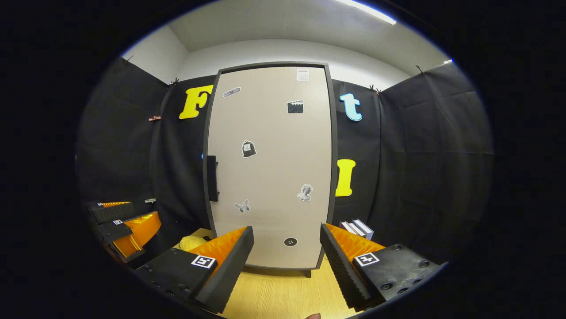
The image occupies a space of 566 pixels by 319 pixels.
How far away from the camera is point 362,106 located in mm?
903

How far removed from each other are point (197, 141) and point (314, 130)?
820 millimetres

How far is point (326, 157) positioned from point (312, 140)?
59mm

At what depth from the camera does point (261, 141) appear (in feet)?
1.163

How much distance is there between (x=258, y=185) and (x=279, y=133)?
16.1cm

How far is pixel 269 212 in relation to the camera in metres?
0.356

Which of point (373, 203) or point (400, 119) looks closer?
point (400, 119)

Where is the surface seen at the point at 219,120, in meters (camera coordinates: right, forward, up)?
(-0.186, 0.359, 0.136)

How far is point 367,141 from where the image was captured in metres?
0.910

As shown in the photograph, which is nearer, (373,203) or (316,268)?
(316,268)

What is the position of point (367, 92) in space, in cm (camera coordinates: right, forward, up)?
(71.2, 91.7, 68.3)

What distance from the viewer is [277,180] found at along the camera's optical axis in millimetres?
354

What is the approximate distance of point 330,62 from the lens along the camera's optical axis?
93.6 cm

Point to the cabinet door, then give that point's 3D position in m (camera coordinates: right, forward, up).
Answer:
[269, 164], at (-0.037, 0.354, -0.004)

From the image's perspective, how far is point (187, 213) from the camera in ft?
2.648

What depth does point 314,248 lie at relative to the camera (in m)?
0.350

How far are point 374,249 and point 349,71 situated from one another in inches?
56.19

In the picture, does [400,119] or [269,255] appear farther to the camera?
[400,119]
